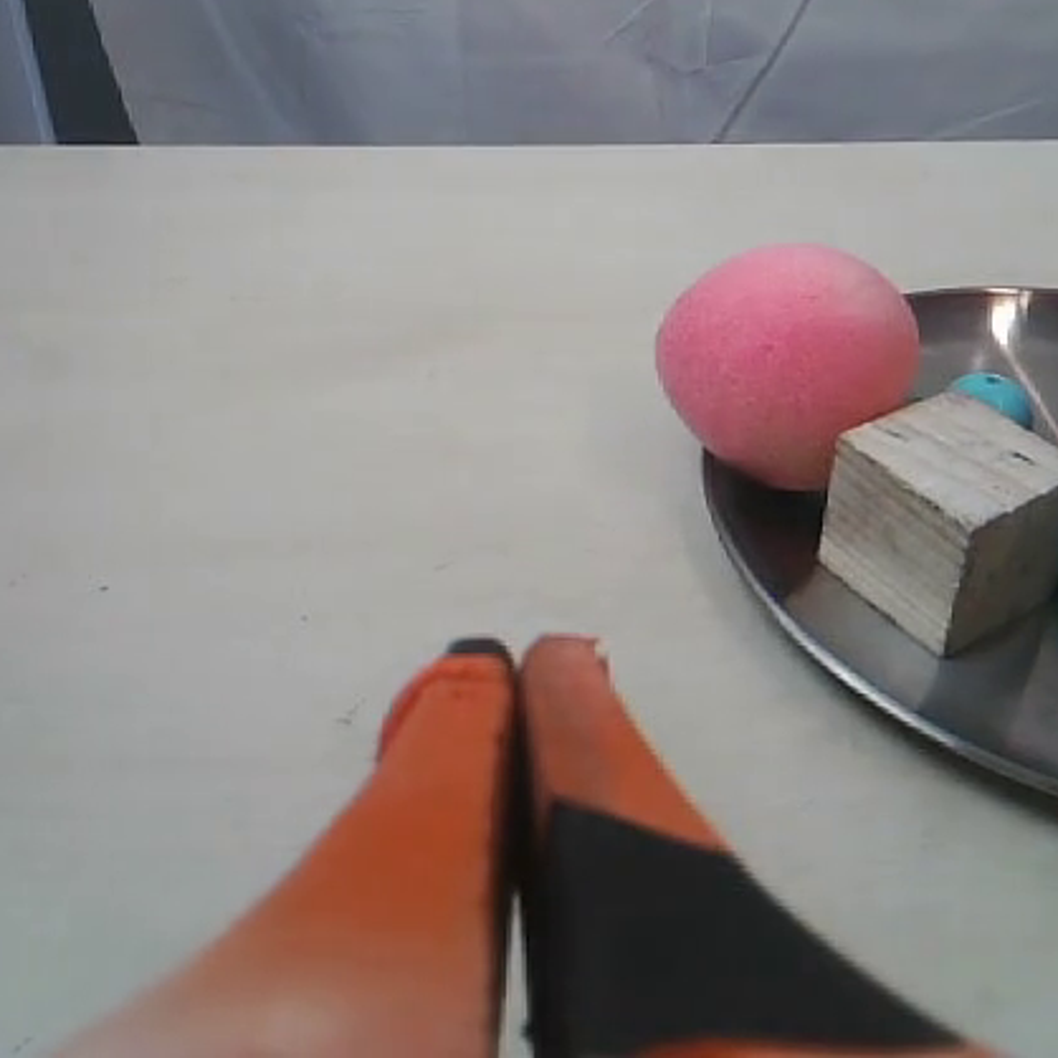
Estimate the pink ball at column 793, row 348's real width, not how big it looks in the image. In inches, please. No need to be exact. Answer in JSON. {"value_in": 3}
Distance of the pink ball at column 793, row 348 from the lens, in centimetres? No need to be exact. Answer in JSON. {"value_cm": 37}
